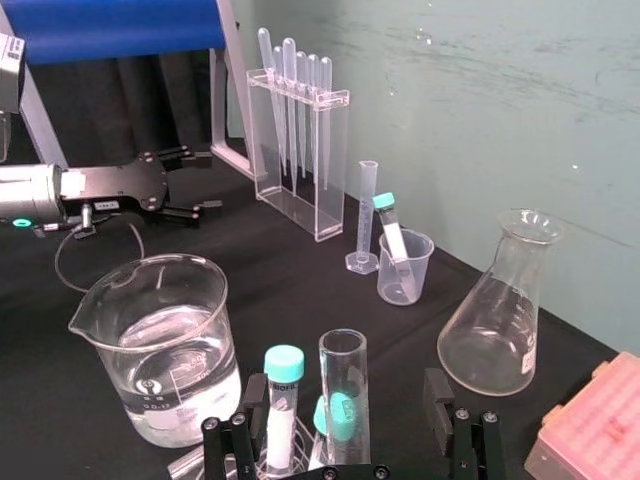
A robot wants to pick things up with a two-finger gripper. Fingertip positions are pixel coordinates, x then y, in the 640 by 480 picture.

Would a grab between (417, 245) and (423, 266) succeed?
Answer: No

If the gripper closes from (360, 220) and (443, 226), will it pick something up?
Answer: Yes

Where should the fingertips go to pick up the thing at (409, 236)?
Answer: [[367, 219], [435, 251]]

